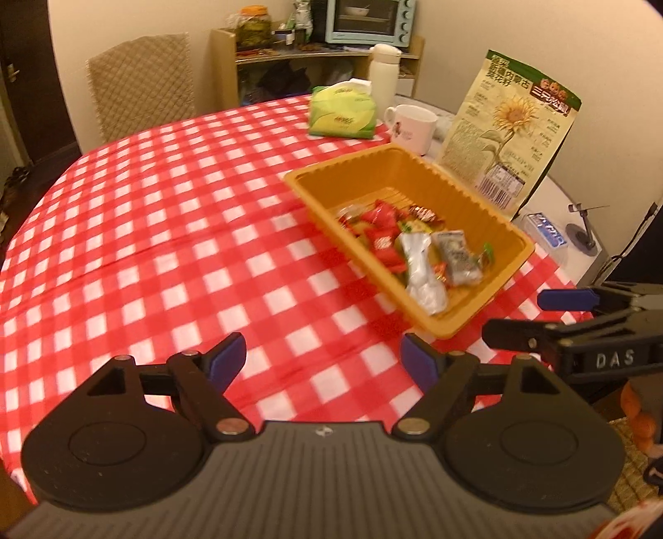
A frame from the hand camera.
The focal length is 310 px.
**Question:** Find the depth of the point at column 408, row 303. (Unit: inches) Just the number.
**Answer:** 10.5

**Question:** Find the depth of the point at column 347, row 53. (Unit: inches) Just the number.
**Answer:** 42.4

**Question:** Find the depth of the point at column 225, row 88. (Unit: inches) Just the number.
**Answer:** 43.1

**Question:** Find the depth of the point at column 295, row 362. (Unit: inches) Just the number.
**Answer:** 11.3

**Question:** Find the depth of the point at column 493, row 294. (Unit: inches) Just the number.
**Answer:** 10.9

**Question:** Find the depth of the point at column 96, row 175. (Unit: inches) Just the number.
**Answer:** 19.4

